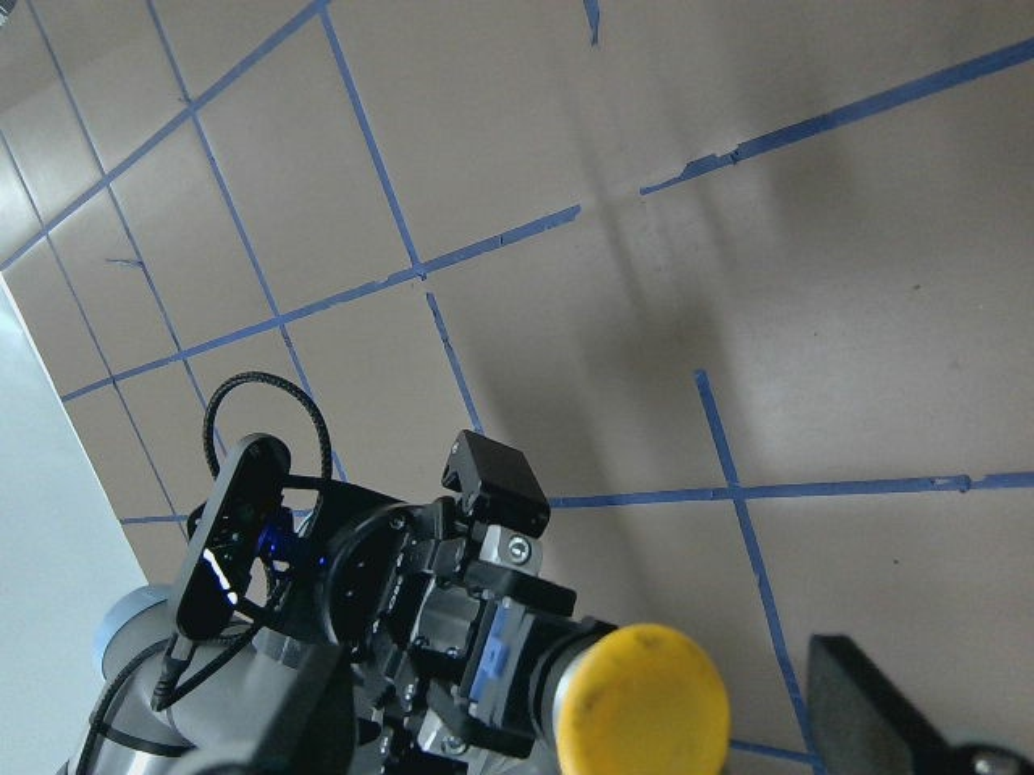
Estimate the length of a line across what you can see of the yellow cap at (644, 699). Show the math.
True size ≈ 3.7 cm
Endpoints: (563, 699), (727, 699)
Size in the image = 727 - 563 = 164 px
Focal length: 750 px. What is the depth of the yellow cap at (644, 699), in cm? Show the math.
Distance = focal length · true size / size in the image = 750 · 3.7 / 164 = 16.9 cm
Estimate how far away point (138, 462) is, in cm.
120.7
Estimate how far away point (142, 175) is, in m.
0.89
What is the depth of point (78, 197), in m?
1.01
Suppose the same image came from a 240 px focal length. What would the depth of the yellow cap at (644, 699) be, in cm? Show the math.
Distance = focal length · true size / size in the image = 240 · 3.7 / 164 = 5.4 cm
